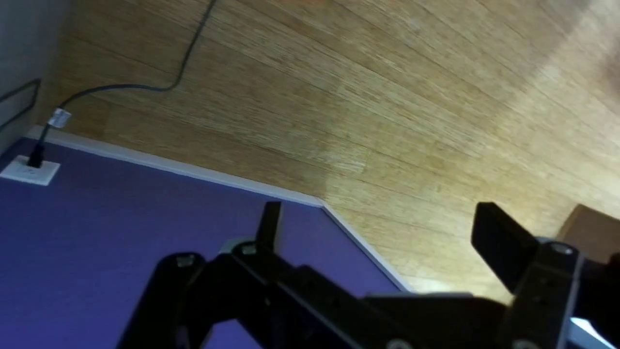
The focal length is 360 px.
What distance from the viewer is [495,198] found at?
1.98 m

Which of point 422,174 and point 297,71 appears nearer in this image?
point 297,71

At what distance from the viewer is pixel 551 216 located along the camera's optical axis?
7.449ft

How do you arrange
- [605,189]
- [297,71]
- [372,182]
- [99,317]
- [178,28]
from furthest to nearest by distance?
[605,189]
[372,182]
[297,71]
[178,28]
[99,317]

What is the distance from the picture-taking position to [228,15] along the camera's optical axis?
1.10 metres

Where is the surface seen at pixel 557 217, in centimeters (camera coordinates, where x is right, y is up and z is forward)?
(158.7, -26.7, 230.0)

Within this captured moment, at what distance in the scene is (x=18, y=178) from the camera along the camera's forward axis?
2.574ft

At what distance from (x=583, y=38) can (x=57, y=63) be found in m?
2.22

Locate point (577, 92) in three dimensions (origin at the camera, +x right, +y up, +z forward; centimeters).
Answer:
(141.6, 44.7, 189.5)

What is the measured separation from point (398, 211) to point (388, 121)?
18.88 inches

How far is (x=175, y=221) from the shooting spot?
0.93m

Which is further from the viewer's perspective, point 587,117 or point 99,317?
point 587,117

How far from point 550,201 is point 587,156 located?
0.35 metres

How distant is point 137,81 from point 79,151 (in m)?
0.27

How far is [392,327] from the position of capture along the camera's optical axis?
7.4 cm

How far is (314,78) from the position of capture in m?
1.29

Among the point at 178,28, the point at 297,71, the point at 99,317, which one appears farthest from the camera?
the point at 297,71

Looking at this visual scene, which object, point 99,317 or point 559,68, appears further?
point 559,68

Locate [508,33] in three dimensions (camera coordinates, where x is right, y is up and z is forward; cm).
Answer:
(86.4, 62.6, 156.3)

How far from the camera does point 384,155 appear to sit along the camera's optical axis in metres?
1.56

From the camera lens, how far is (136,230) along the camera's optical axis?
81.6 centimetres

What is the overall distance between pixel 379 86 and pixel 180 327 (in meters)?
1.42

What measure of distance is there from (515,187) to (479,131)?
518 mm
